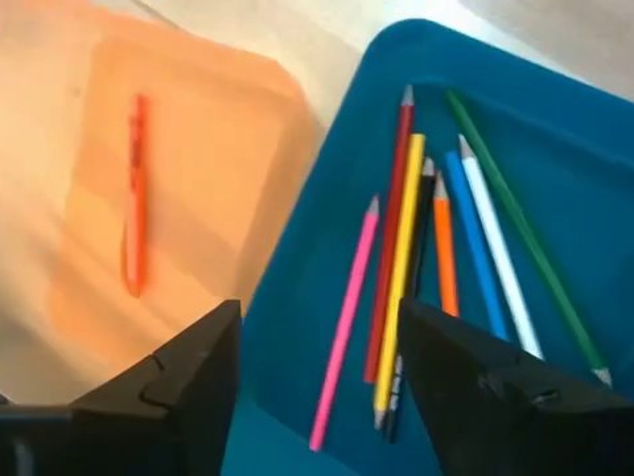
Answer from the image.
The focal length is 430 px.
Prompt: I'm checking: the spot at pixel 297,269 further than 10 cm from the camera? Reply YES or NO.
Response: YES.

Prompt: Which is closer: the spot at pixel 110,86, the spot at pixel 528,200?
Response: spot at pixel 528,200

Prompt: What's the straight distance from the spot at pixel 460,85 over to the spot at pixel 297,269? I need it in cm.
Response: 13.2

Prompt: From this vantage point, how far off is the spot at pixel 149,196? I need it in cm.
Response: 28.8

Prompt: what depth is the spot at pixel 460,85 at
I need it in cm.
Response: 21.9

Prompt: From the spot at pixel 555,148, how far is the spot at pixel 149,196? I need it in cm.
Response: 24.3

